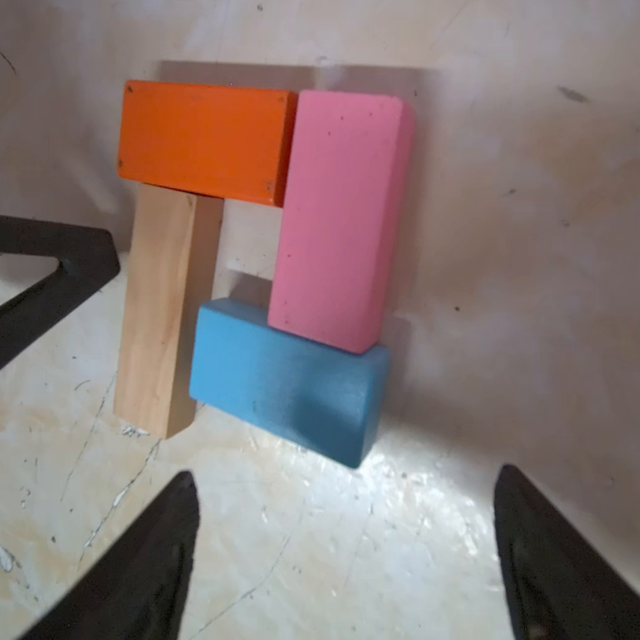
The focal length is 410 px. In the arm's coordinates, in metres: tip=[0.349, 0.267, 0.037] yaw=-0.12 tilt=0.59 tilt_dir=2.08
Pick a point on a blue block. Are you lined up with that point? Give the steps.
Blue block: pixel (305, 390)
Where the gripper would land: (364, 468)
Offset right in the picture ~ -0.016 m
Offset up in the picture ~ 0.018 m
Picture right, in the arm's axes = (cos(yaw), sin(yaw)) = (cos(-0.12), sin(-0.12)) = (0.993, -0.120)
Picture up, in the arm's axes = (-sin(yaw), cos(yaw)) = (0.120, 0.993)
Move = offset right * picture right + offset up * picture up = -0.016 * (0.993, -0.120) + 0.018 * (0.120, 0.993) = (-0.014, 0.020) m
Target = tip + move = (0.349, 0.267) + (-0.014, 0.020) = (0.335, 0.287) m
Distance to move = sqrt((-0.014)**2 + 0.020**2) = 0.024 m
Lined up (within 0.02 m)? 0.024 >= 0.02, so no
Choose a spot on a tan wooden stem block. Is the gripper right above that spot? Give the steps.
Tan wooden stem block: pixel (177, 218)
Where the gripper would land: (364, 468)
Offset right in the picture ~ -0.061 m
Offset up in the picture ~ 0.064 m
Picture right, in the arm's axes = (cos(yaw), sin(yaw)) = (cos(-0.12), sin(-0.12)) = (0.993, -0.120)
Picture up, in the arm's axes = (-sin(yaw), cos(yaw)) = (0.120, 0.993)
Move = offset right * picture right + offset up * picture up = -0.061 * (0.993, -0.120) + 0.064 * (0.120, 0.993) = (-0.053, 0.071) m
Target = tip + move = (0.349, 0.267) + (-0.053, 0.071) = (0.296, 0.338) m
Distance to move = sqrt((-0.053)**2 + 0.071**2) = 0.089 m
Lined up (within 0.02 m)? 0.089 >= 0.02, so no
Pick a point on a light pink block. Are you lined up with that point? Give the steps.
Light pink block: pixel (354, 131)
Where the gripper would land: (364, 468)
Offset right in the picture ~ -0.001 m
Offset up in the picture ~ 0.081 m
Picture right, in the arm's axes = (cos(yaw), sin(yaw)) = (cos(-0.12), sin(-0.12)) = (0.993, -0.120)
Picture up, in the arm's axes = (-sin(yaw), cos(yaw)) = (0.120, 0.993)
Move = offset right * picture right + offset up * picture up = -0.001 * (0.993, -0.120) + 0.081 * (0.120, 0.993) = (0.009, 0.081) m
Target = tip + move = (0.349, 0.267) + (0.009, 0.081) = (0.358, 0.348) m
Distance to move = sqrt(0.009**2 + 0.081**2) = 0.081 m
Lined up (within 0.02 m)? 0.081 >= 0.02, so no
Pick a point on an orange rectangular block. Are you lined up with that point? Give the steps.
Orange rectangular block: pixel (206, 139)
Where the gripper would land: (364, 468)
Offset right in the picture ~ -0.046 m
Offset up in the picture ~ 0.084 m
Picture right, in the arm's axes = (cos(yaw), sin(yaw)) = (cos(-0.12), sin(-0.12)) = (0.993, -0.120)
Picture up, in the arm's axes = (-sin(yaw), cos(yaw)) = (0.120, 0.993)
Move = offset right * picture right + offset up * picture up = -0.046 * (0.993, -0.120) + 0.084 * (0.120, 0.993) = (-0.036, 0.089) m
Target = tip + move = (0.349, 0.267) + (-0.036, 0.089) = (0.313, 0.356) m
Distance to move = sqrt((-0.036)**2 + 0.089**2) = 0.096 m
Lined up (within 0.02 m)? 0.096 >= 0.02, so no
